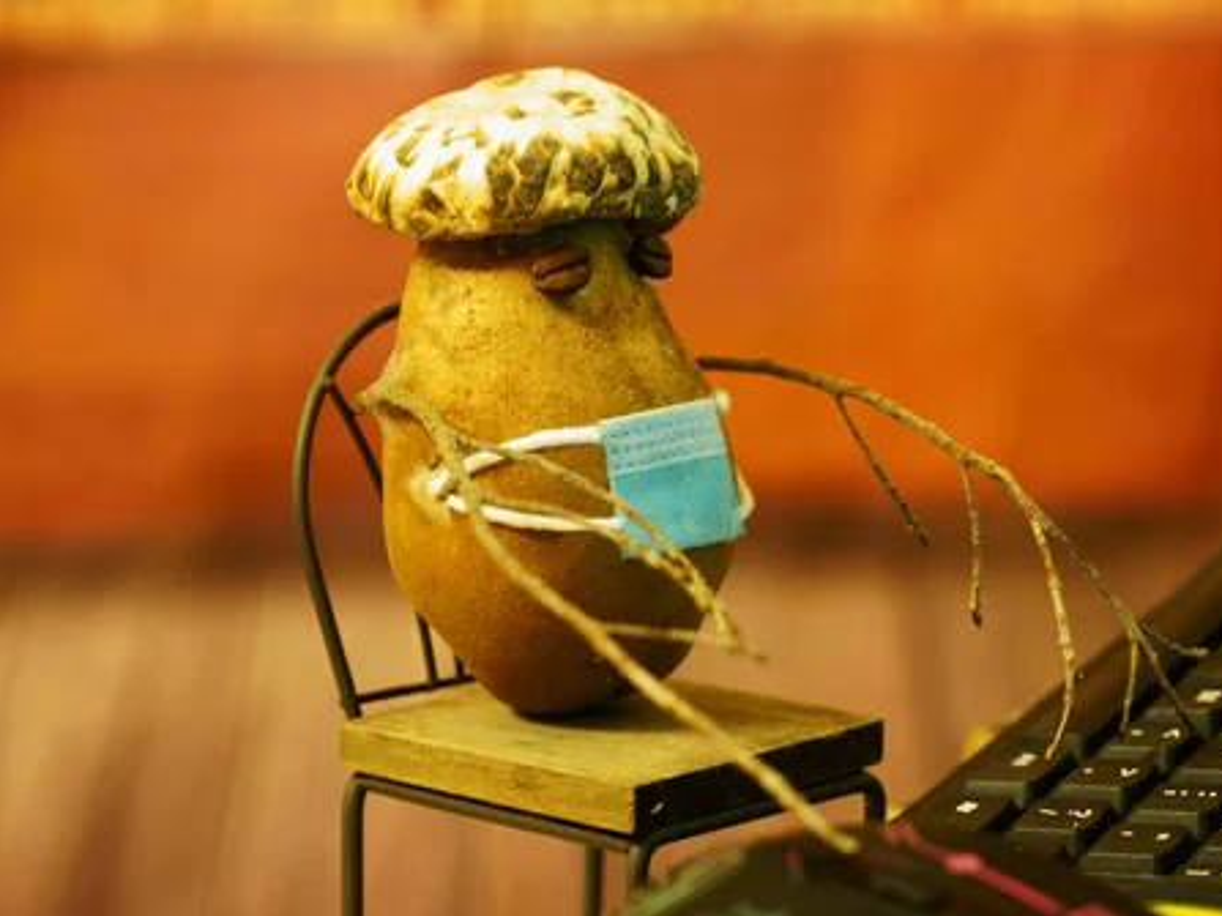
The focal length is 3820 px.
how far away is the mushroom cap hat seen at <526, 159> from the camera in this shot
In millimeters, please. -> The depth is 599 millimeters.
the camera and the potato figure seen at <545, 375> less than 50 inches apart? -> yes
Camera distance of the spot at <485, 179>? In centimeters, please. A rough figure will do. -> 60 centimeters from the camera.
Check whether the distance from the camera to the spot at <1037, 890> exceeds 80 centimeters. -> no
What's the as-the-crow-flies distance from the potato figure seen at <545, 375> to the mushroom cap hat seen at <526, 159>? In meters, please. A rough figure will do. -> approx 0.04 meters
